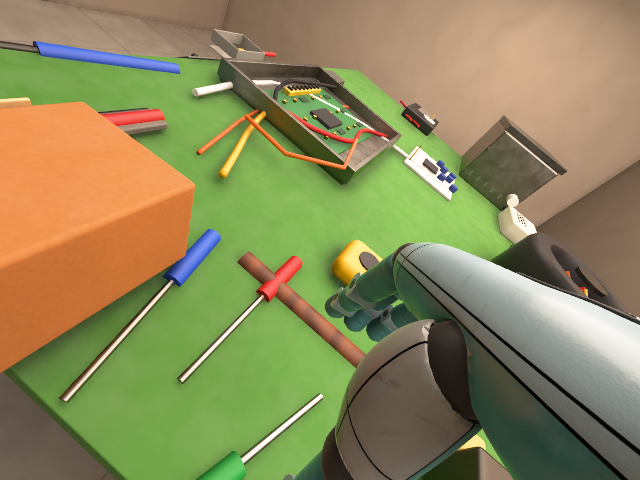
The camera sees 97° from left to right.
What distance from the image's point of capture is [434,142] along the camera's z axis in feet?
5.941

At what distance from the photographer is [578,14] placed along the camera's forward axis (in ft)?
6.690

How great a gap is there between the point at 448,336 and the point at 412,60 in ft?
10.236

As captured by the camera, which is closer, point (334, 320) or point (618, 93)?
point (334, 320)

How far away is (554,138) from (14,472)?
11.586 feet

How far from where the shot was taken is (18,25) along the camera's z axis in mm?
1650

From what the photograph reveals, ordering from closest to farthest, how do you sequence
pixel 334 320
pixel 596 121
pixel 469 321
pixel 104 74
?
pixel 469 321
pixel 334 320
pixel 104 74
pixel 596 121

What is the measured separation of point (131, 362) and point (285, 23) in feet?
11.534

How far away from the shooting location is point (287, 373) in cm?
39.6

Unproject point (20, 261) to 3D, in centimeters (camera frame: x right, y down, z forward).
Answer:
(-20.9, 1.5, 19.8)

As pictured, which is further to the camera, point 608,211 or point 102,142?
point 608,211

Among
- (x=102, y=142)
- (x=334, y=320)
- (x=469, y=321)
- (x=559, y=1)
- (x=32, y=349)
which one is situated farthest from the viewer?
(x=559, y=1)

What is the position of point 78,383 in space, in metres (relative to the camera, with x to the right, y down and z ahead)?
(-0.237, 0.141, 0.278)

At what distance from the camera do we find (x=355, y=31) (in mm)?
2679

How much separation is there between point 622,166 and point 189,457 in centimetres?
338.1

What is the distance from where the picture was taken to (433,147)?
1.710 metres

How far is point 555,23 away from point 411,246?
306.9 cm

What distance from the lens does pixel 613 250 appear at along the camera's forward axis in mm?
1828

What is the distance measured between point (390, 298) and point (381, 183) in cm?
81.7

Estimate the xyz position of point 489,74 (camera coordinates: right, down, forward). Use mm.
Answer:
(1437, -1403, 2400)

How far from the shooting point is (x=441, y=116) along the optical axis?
2688mm

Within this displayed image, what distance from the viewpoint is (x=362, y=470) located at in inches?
3.43

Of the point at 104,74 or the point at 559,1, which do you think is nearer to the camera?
the point at 104,74
